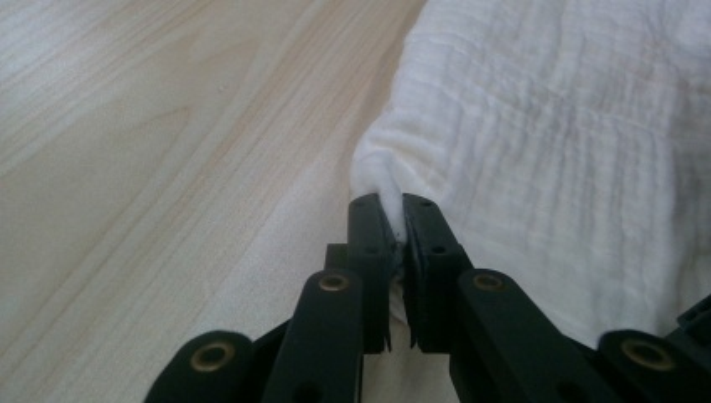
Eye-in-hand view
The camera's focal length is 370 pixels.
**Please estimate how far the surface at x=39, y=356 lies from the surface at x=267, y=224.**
roughly 0.07 m

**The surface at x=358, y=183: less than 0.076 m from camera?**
no

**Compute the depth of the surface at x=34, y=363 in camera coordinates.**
roughly 0.09 m

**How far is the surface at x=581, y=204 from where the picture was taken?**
roughly 0.11 m

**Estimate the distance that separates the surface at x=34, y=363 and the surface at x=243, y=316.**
roughly 0.05 m

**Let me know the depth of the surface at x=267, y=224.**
roughly 0.11 m

